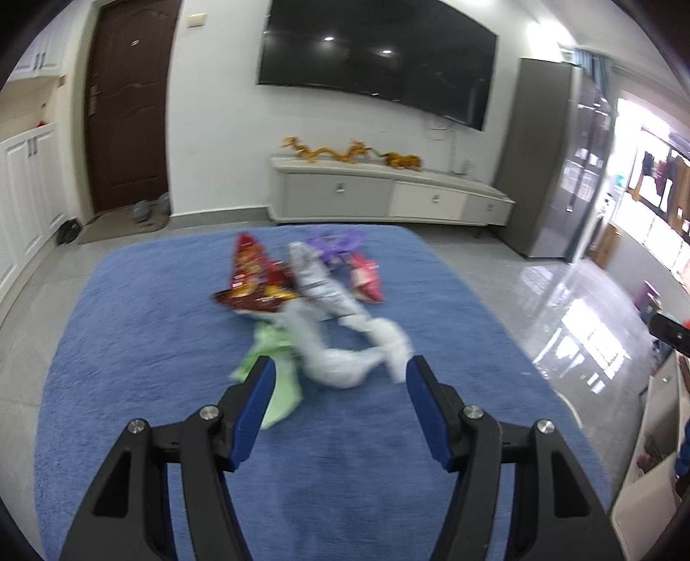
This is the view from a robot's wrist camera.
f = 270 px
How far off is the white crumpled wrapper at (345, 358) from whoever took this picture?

It's roughly 8.5in from the lens.

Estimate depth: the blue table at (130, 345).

The depth is 8.3in.

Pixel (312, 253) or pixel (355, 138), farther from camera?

That's pixel (355, 138).

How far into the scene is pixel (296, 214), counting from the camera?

50.8in, roughly.

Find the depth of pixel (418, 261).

Approximately 16.7in.

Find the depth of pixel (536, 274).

I'd say 64.4in.

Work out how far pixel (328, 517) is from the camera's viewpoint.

It's roughly 5.3in from the lens.

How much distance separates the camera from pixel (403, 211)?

59.2in from the camera.

